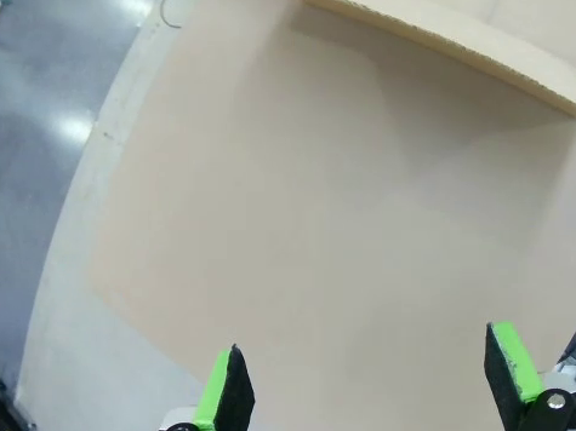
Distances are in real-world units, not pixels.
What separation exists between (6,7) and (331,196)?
2814 mm

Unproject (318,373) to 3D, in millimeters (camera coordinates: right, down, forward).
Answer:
(32, 175, 465)

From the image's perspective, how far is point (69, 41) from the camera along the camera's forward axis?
1.86 m

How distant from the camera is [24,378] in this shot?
183.7 centimetres

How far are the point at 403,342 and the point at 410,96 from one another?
25.9 centimetres

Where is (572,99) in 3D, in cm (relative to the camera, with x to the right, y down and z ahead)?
(16.0, -6.6, 20.6)

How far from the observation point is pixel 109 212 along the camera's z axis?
590mm

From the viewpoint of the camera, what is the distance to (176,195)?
0.54 m

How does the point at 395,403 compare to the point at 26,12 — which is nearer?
the point at 395,403

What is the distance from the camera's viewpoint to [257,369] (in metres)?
0.49

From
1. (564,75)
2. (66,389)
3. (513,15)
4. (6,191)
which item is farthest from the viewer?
(6,191)

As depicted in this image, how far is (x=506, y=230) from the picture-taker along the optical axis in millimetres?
400

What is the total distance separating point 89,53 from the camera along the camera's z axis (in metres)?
1.79

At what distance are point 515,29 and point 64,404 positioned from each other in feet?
6.96

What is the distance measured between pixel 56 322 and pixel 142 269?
4.919 ft

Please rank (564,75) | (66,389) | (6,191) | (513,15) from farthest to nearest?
(6,191), (66,389), (513,15), (564,75)

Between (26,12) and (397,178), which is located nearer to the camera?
(397,178)

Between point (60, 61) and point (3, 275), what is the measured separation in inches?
43.99

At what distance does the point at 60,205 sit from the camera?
5.844ft

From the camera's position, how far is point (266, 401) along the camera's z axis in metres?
0.49

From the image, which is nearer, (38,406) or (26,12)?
(38,406)

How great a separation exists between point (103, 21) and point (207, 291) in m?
1.77

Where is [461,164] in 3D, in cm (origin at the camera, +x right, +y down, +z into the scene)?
(17.5, -5.3, 42.0)
